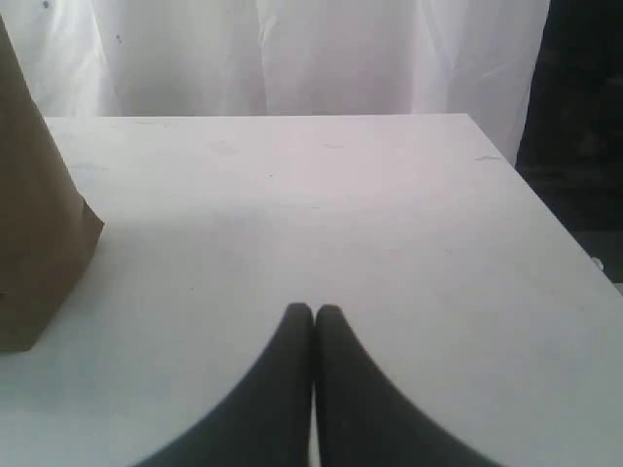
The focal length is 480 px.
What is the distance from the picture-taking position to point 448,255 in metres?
0.429

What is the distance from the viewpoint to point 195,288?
396mm

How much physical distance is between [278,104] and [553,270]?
52.5cm

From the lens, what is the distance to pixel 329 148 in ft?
2.053

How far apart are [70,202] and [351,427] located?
0.343 meters

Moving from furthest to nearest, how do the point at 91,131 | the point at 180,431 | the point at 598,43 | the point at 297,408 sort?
the point at 598,43 → the point at 91,131 → the point at 180,431 → the point at 297,408

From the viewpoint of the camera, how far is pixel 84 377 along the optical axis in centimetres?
32.4

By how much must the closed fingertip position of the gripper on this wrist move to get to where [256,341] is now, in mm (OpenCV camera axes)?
(-39, 62, 228)

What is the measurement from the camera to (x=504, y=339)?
0.346 meters

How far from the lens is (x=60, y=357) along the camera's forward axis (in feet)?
1.111

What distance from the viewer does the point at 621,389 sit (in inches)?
12.04

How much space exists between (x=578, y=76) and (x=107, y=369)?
61.83 inches

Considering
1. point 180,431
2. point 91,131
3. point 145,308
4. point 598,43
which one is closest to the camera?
point 180,431

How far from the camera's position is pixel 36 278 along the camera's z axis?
325 mm

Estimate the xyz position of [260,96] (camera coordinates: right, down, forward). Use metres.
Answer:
(-0.083, -0.191, 0.795)

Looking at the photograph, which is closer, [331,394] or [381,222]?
[331,394]

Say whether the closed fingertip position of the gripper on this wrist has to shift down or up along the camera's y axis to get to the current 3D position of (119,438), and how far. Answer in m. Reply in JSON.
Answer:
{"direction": "down", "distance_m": 0.102}

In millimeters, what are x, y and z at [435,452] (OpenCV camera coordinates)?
(16, 31, 62)

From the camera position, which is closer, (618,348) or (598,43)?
(618,348)

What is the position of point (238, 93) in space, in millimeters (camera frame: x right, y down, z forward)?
(-117, -194, 790)

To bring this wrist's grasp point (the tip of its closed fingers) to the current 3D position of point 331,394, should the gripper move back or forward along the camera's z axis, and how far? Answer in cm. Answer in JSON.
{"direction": "back", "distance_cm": 4.2}

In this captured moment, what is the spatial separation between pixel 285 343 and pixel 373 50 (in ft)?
2.423

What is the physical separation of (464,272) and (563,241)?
0.108 metres

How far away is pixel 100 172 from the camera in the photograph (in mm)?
574

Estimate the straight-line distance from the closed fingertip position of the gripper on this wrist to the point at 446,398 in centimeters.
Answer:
22.2

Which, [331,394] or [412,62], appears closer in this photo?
[331,394]

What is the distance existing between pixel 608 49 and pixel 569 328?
4.568ft
